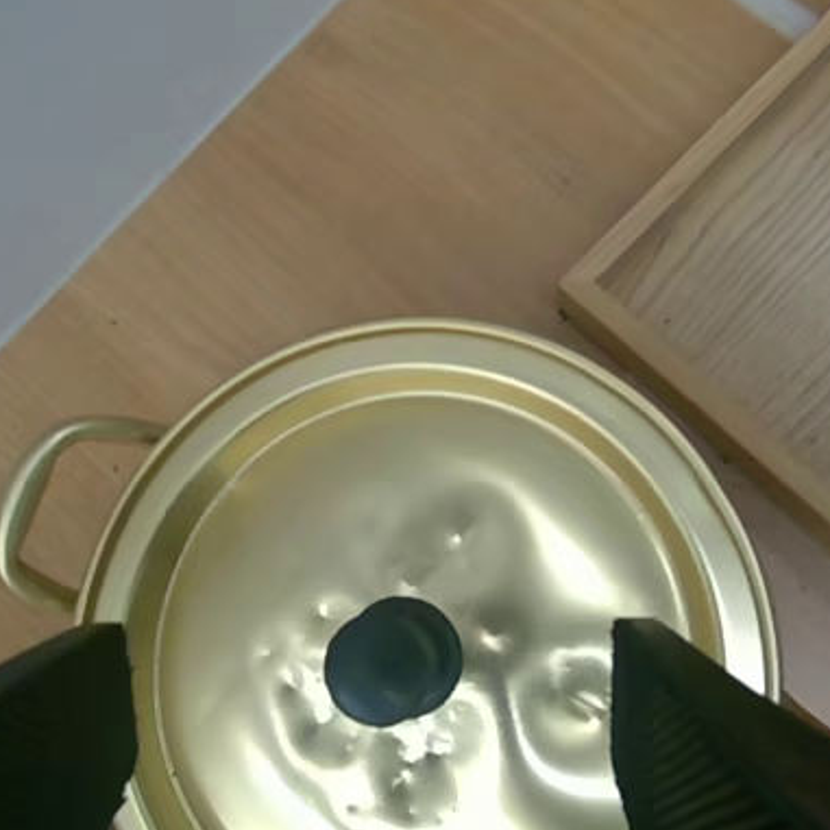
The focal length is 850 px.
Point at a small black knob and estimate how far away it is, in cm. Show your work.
Pixel: (393, 665)
Edges: (345, 713), (443, 614)
Span in the image = √((443 - 345)² + (713 - 614)²) = 139 px
Physical span ≈ 3.1 cm
Depth = focal length · physical span / span in the image = 850 · 3.1 / 139 = 19.0 cm
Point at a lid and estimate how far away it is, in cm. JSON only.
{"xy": [369, 567], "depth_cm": 20.3}
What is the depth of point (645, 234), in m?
0.265
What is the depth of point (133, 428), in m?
0.223
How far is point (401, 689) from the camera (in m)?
0.173
